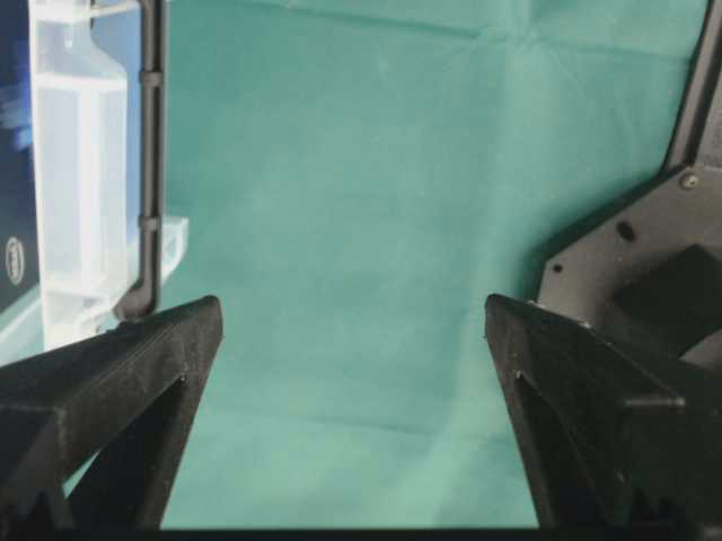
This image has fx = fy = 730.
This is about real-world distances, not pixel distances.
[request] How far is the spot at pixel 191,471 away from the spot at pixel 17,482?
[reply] 418 mm
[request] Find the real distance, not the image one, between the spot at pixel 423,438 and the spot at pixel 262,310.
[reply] 131 mm
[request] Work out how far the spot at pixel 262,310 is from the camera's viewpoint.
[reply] 429 mm
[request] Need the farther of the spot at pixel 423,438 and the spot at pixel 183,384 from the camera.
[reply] the spot at pixel 423,438
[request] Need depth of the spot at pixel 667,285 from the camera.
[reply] 387 mm
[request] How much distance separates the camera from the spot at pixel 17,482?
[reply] 78 mm
